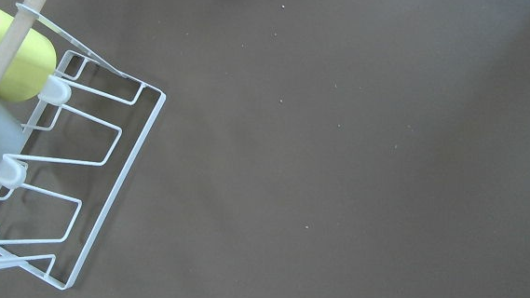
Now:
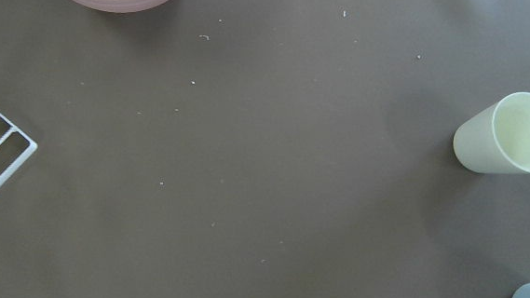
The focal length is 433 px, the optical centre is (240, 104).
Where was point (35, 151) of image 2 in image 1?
[166, 100]
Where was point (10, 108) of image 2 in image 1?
[135, 69]
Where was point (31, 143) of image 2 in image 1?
[161, 94]
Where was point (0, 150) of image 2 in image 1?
[138, 105]
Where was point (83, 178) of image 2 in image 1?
[212, 112]
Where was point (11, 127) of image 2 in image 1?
[141, 83]
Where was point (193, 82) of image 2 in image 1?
[283, 6]
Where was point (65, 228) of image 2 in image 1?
[209, 156]
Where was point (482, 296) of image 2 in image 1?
out of view
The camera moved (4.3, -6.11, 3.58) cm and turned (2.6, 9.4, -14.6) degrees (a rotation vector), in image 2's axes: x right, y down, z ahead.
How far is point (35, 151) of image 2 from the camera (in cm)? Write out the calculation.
Same point in image 1: (166, 100)
Lens distortion: small
Without the rotation = (166, 100) rotated by (-2.6, -9.4, 14.6) degrees = (92, 91)
Disparity in y = 91 - 151 = -60 px
Pixels from centre = 91 - 104 = -13 px
Depth = (focal length * move down - pixels from centre * move ahead) / disparity = (433 * (-6.11) - (-13) * 3.58) / (-60) = (-2645.63 - (-46.54)) / (-60) = -2599.09 / (-60) = 43.3 cm
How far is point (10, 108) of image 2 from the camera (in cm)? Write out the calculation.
Same point in image 1: (135, 69)
Lens distortion: small
Without the rotation = (135, 69) rotated by (-2.6, -9.4, 14.6) degrees = (68, 51)
Disparity in x = 68 - 10 = 58 px
Pixels from centre = 68 - 240 = -172 px
Depth = (focal length * move right - pixels from centre * move ahead) / disparity = (433 * 4.3 - (-172) * 3.58) / 58 = (1861.9 - (-615.76)) / 58 = 2477.66 / 58 = 42.7 cm
